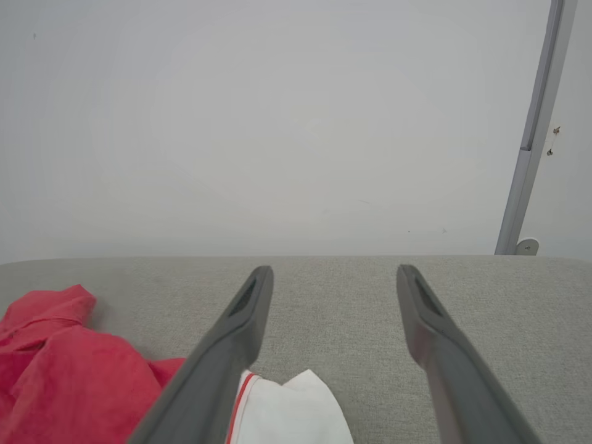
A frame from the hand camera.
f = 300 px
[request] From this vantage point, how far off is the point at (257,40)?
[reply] 0.45 m
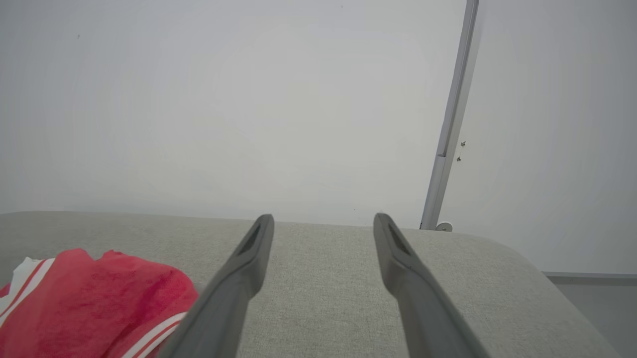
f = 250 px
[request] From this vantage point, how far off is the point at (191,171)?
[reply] 0.58 m
